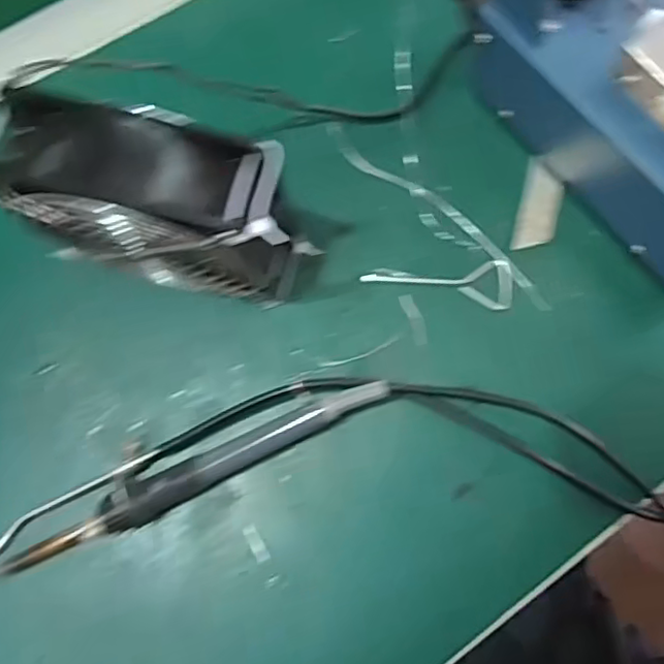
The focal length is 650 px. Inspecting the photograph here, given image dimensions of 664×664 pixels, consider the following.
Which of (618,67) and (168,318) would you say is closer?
(618,67)

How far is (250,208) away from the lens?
0.259 m

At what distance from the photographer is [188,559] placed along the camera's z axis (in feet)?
1.139

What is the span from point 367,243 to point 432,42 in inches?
5.00

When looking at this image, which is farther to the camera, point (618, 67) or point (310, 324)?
point (310, 324)

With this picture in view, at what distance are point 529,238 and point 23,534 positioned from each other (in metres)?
0.306

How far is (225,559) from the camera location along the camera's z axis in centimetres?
34.5

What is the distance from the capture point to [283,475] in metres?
0.349

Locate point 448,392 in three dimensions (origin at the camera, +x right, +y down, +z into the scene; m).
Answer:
(0.063, 0.032, 0.346)

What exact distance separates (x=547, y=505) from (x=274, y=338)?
17.0cm

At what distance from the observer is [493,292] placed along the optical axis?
1.176ft

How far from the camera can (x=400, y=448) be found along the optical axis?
1.144ft

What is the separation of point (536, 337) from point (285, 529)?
0.548 feet

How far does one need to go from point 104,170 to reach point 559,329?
0.793 ft

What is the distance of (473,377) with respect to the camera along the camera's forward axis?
1.151ft

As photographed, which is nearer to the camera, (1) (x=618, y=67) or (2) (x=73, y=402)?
(1) (x=618, y=67)

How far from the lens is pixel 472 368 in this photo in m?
0.352

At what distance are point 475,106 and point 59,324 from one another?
0.270 metres

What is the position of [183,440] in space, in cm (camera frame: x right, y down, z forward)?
(-7.4, 5.4, 34.5)

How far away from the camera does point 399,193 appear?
1.225ft

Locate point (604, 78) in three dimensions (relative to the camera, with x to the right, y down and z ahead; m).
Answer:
(0.138, -0.128, 0.307)
